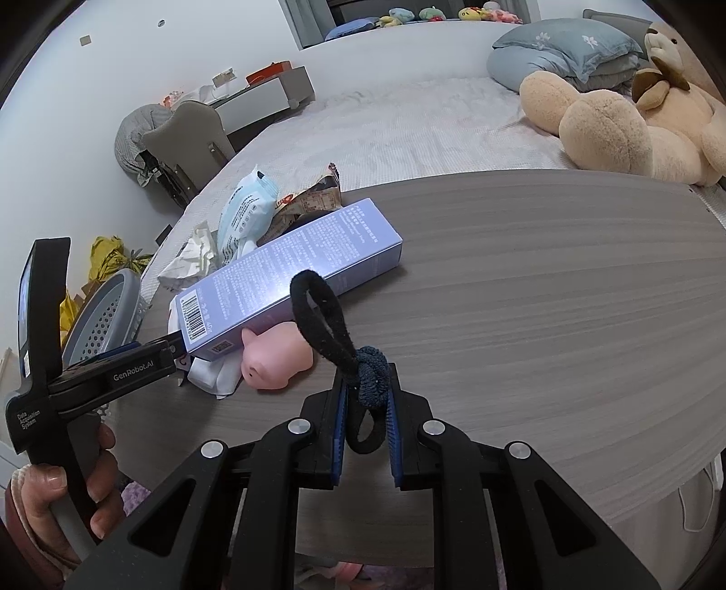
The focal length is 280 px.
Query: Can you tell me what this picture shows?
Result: A black gripper holds a dark looped band with a knot over a gray wood-grain table that has a few items on it, with a bed in the background.
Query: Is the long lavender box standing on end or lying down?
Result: Lying down
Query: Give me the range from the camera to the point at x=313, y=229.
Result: 173 mm
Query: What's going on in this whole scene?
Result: Someone's hand is at the left beside a handheld gripper, whose black jaws pinch a dark looped band above a curved gray table. A lavender box, a pink pig figure and some crumpled packaging are grouped on the left of the table, while the rest of the top is mostly clear. Behind it are a bed with pillows and a large tan teddy bear, plus a chair and a small cabinet by the wall.
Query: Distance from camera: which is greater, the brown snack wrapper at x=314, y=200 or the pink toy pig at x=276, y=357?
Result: The brown snack wrapper
